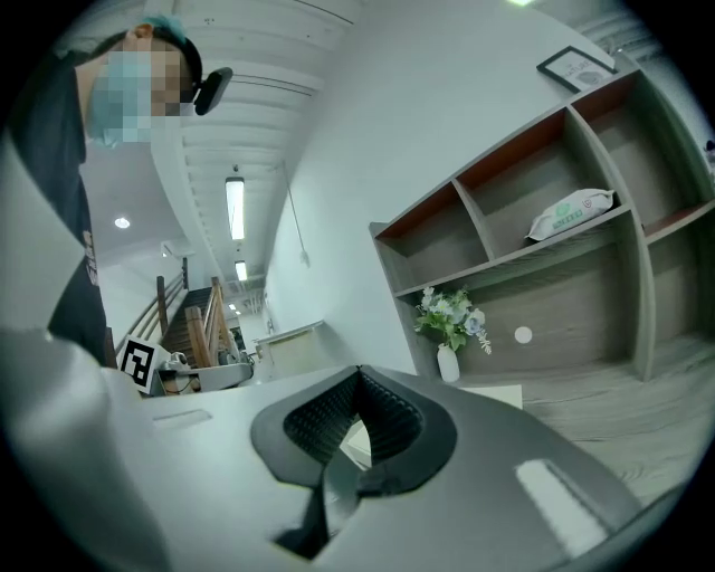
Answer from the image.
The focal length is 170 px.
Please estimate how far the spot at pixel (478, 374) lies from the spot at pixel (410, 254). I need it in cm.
About 48.4 centimeters apart.
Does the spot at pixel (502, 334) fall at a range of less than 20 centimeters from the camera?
No
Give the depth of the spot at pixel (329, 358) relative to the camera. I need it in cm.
About 149.3 centimeters from the camera.
